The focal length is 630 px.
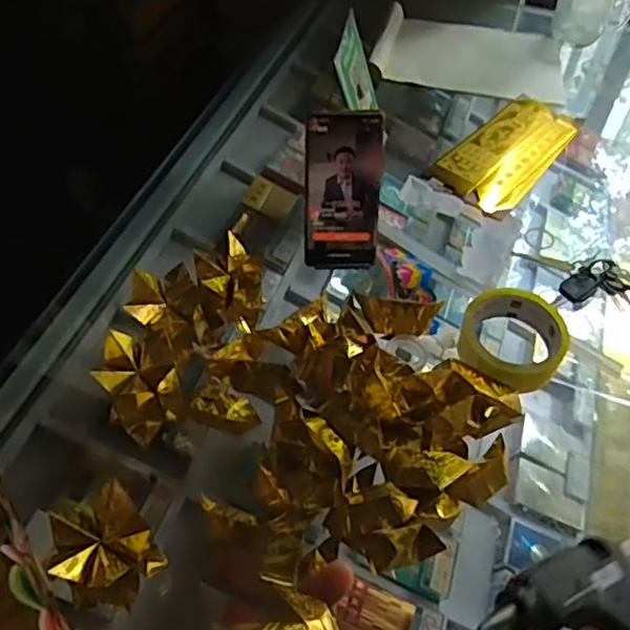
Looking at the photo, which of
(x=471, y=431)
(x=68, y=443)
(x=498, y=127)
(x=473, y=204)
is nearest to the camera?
(x=471, y=431)

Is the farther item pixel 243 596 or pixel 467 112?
pixel 467 112

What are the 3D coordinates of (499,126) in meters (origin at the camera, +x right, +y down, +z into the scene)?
(0.240, -0.245, 0.824)

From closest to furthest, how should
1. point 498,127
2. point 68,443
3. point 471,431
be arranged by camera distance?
point 471,431 < point 68,443 < point 498,127

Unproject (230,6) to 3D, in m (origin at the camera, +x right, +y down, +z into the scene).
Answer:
(-0.163, -0.596, 1.224)

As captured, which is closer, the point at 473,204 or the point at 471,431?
the point at 471,431

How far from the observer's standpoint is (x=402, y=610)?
0.591 m

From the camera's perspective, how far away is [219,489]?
0.586 metres

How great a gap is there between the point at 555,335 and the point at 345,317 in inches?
7.73

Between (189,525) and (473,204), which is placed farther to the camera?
(473,204)

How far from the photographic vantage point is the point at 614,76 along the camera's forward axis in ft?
3.628

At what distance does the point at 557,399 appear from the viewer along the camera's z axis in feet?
2.590

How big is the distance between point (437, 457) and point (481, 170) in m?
0.415

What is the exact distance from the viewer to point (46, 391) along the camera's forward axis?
1.962ft

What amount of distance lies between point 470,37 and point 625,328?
1.630 ft

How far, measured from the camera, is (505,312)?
61.8cm

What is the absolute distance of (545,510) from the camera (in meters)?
0.704

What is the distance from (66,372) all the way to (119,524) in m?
0.228

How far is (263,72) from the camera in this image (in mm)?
936

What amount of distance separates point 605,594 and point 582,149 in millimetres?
959

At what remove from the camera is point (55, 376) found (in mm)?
609

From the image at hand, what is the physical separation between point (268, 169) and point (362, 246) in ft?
0.735

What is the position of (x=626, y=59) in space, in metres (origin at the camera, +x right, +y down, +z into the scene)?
(0.533, -0.437, 1.083)
